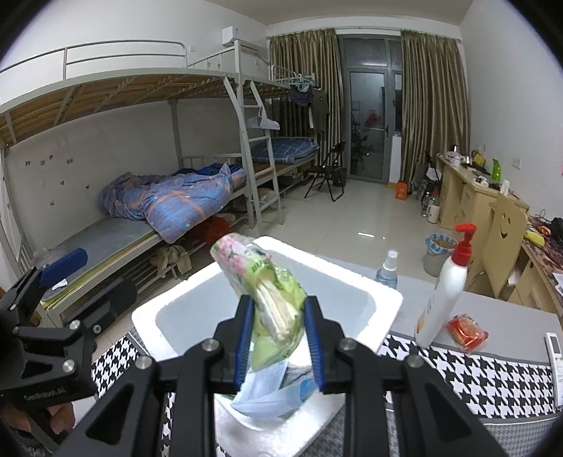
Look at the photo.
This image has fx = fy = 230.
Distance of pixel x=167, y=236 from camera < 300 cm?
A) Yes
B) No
A
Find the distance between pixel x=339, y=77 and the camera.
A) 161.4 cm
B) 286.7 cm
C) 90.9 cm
B
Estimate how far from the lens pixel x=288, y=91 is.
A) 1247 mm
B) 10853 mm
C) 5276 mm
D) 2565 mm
D
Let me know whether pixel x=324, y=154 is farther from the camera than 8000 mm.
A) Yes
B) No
B
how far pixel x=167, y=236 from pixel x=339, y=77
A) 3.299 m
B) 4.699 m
A
